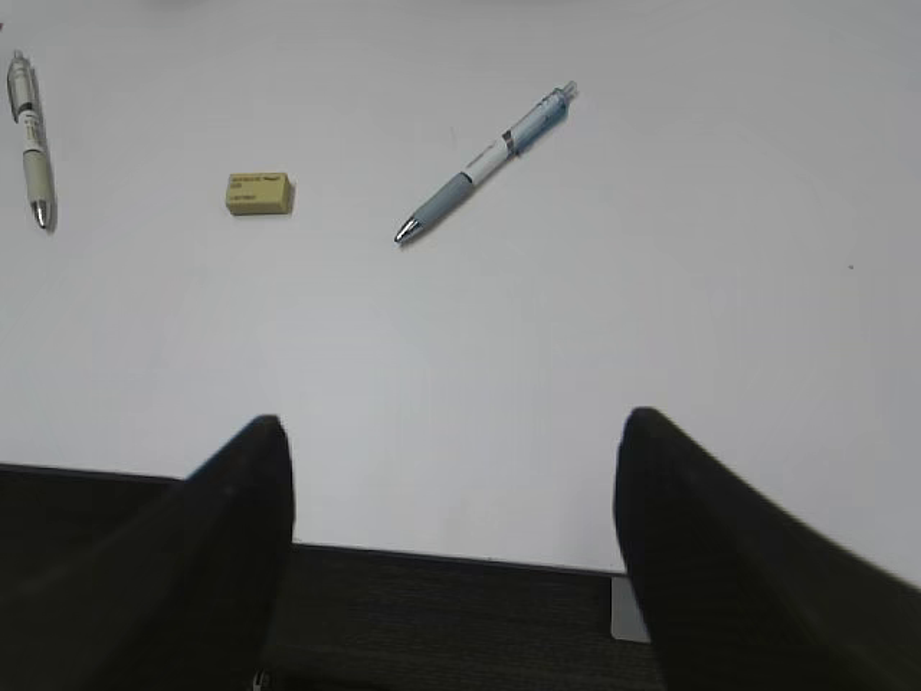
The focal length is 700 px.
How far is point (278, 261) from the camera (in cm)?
37.8
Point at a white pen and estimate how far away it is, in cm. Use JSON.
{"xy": [32, 144], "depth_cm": 41.3}
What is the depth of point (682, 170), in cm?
38.9
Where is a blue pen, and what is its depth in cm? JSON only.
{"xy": [488, 161], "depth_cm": 38.9}
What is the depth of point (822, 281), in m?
0.354
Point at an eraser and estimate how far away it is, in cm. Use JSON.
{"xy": [261, 195], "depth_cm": 38.5}
